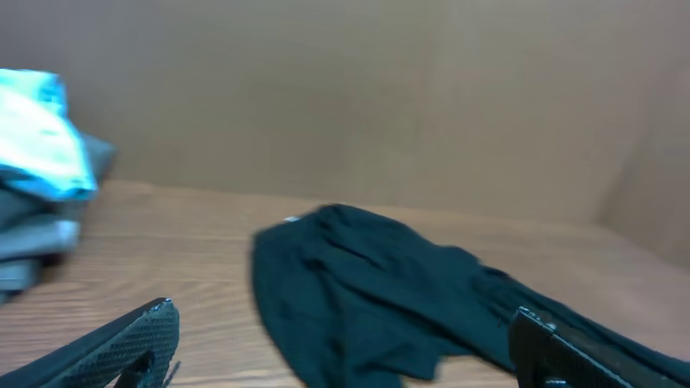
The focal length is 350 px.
How far ahead, along the approach direction, is the cloth @ column 380, row 301 from the gripper fingers?
(1) 0.242 m
(2) 0.162 m
(1)

Which way is the cloth @ column 380, row 301 from the gripper, left or right?
(1) left
(2) right
(2)

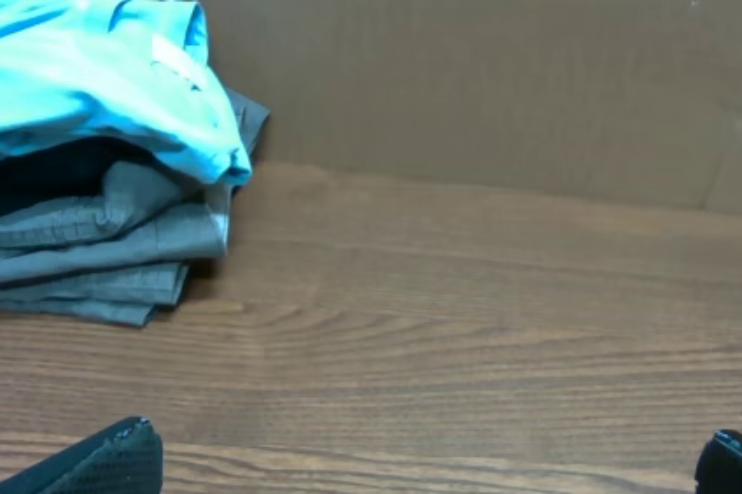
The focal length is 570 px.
How far ahead, along the approach direction, is the T-shirt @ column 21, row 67 from the gripper fingers?
(1) 0.159 m
(2) 0.275 m
(2)

Which way is the T-shirt from the gripper, left or right?
(1) right
(2) left
(2)

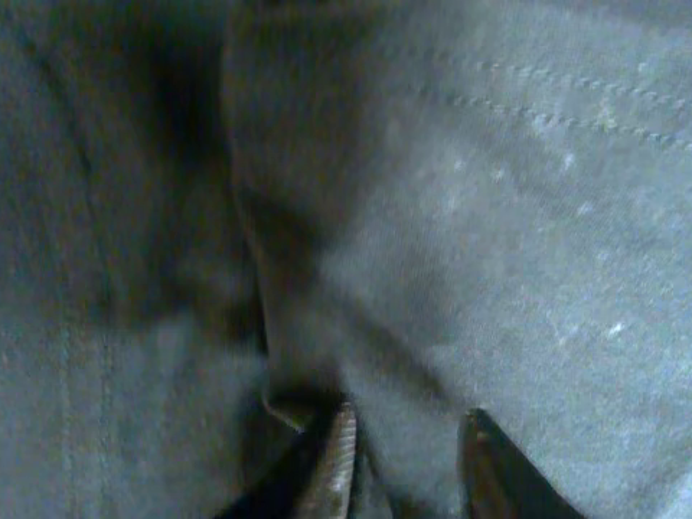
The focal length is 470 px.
How far ahead, along the approach direction, is the cloth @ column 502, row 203 from the gripper fingers?
0.020 m

Which way is the cloth from the gripper, left or right?
(1) left
(2) right
(2)

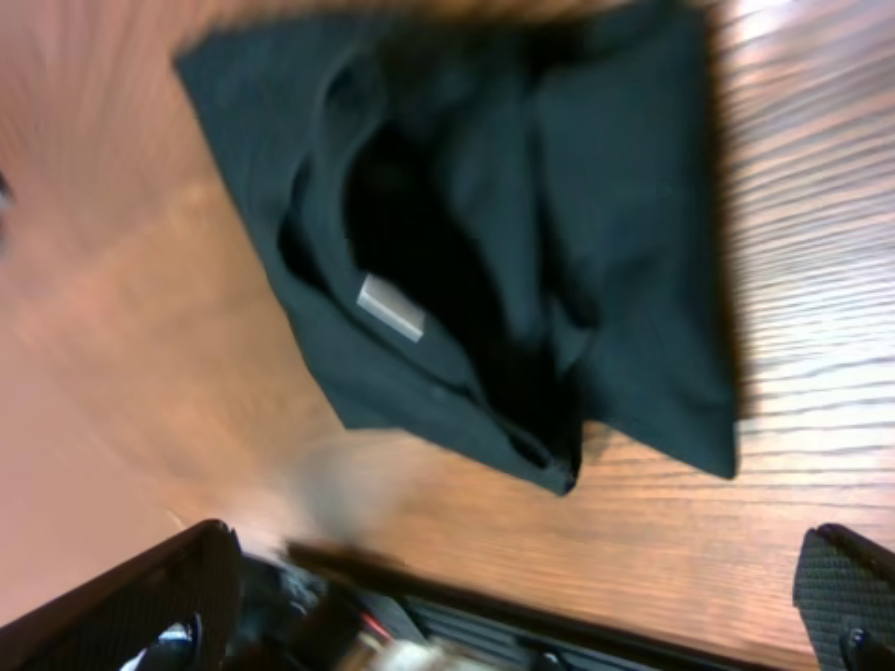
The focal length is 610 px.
How far ahead, along the approach direction, is the cloth @ column 468, row 161 from the gripper fingers?
(1) 0.067 m
(2) 0.126 m
(3) 0.036 m
(2)

Which way is the cloth @ column 468, row 161 from the gripper, left or right?
(1) left
(2) right
(1)

